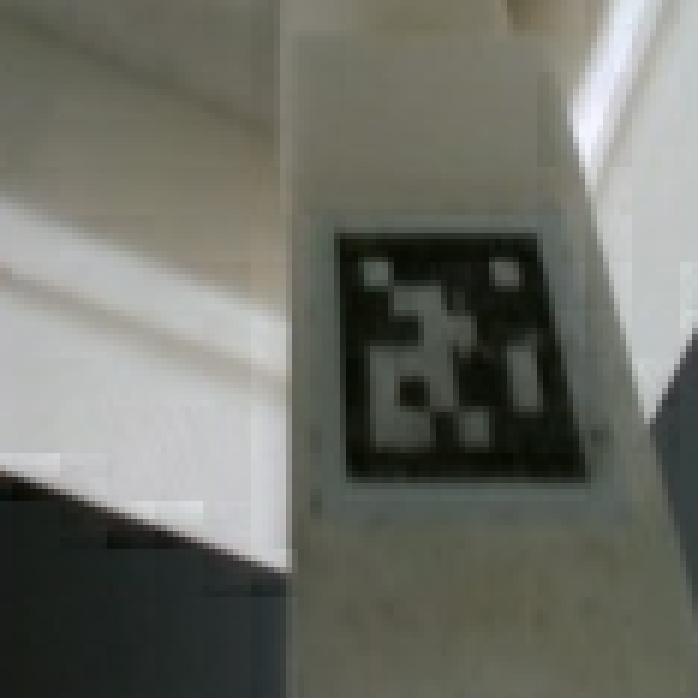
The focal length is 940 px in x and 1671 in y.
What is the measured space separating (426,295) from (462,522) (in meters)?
0.02

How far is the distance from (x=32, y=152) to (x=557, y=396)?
78 mm

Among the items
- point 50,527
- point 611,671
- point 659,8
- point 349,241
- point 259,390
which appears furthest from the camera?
point 50,527

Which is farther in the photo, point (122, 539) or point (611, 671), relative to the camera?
point (122, 539)

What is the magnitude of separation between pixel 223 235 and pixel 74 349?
0.076 ft

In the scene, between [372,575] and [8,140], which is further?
[8,140]

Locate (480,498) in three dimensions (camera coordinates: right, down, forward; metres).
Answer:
(0.011, 0.007, 0.078)

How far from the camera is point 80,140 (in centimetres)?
13.3

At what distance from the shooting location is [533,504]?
0.255ft

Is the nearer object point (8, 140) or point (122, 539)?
point (8, 140)

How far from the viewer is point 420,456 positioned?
0.262ft

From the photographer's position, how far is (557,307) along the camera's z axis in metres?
0.09

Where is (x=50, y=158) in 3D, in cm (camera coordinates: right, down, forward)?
(-4.1, -1.5, 12.9)

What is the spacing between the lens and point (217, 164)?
0.14m

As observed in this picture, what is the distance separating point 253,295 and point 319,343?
49mm

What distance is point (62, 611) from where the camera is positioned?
0.20 metres

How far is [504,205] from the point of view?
0.10 meters

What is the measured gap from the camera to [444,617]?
0.236 feet

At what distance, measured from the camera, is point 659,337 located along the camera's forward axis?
0.453ft

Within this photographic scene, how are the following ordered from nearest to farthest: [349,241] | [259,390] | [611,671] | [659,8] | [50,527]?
[611,671] < [349,241] < [659,8] < [259,390] < [50,527]

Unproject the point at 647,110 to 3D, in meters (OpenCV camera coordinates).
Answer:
(0.038, -0.017, 0.123)

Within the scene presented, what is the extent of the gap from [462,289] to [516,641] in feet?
0.08

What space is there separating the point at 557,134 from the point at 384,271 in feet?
0.08
